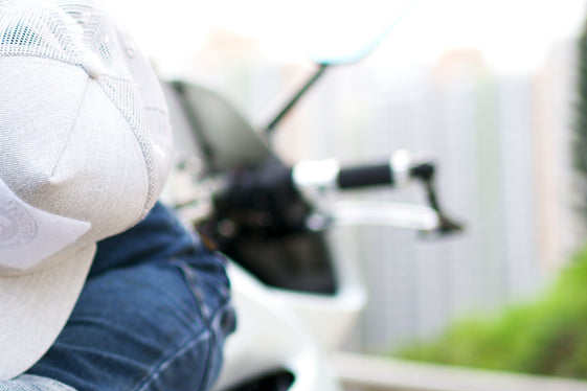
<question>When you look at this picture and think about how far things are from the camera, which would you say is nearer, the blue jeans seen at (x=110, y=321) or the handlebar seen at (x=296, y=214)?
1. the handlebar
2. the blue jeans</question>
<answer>2</answer>
